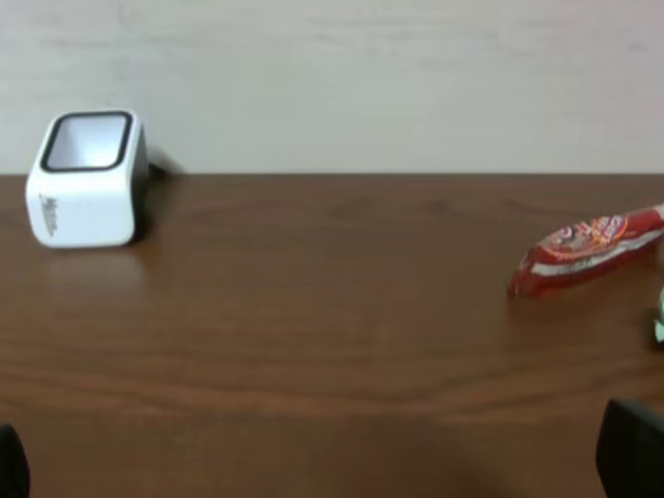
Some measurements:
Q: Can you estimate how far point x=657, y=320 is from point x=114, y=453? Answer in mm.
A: About 334 mm.
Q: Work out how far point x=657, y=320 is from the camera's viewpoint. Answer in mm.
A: Around 366 mm.
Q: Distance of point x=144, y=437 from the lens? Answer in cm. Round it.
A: Close to 30 cm.
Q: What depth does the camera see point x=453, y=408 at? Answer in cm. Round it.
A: It's roughly 33 cm from the lens.
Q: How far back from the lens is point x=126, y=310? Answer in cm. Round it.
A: Maybe 40 cm.
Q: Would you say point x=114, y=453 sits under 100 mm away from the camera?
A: No
